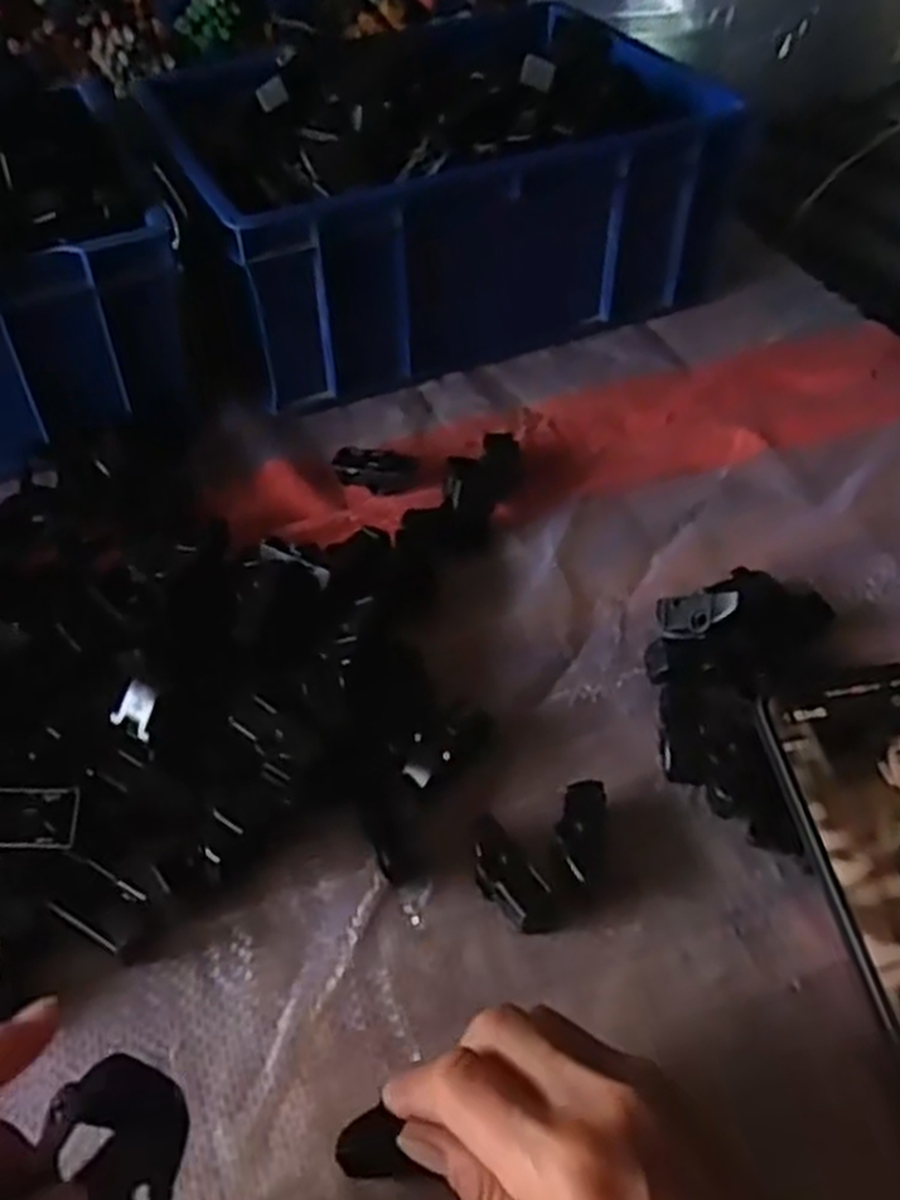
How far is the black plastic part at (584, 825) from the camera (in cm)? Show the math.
Endpoints: (585, 780), (576, 882)
Physical size ≈ 4.0 cm
Size in the image = √((585 − 576)² + (882 − 780)²) = 102 px
Focal length ≈ 960 px
Depth = focal length × physical size / size in the image = 960 × 4.0 / 102 = 37.6 cm
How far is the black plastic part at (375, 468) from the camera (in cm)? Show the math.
Endpoints: (331, 464), (418, 471)
Physical size ≈ 4.9 cm
Size in the image = √((418 − 331)² + (471 − 464)²) = 87 px
Depth = focal length × physical size / size in the image = 960 × 4.9 / 87 = 54.1 cm
